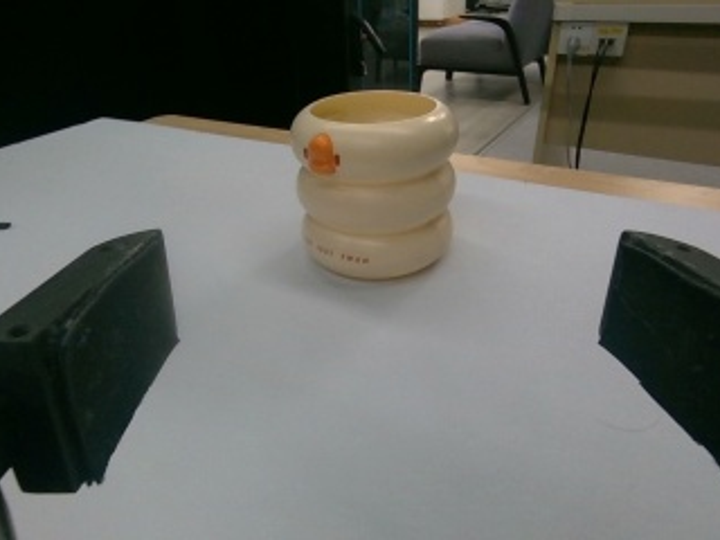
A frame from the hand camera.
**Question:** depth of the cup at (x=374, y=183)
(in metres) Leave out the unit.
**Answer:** 0.274

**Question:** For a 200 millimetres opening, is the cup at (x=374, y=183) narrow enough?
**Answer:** yes

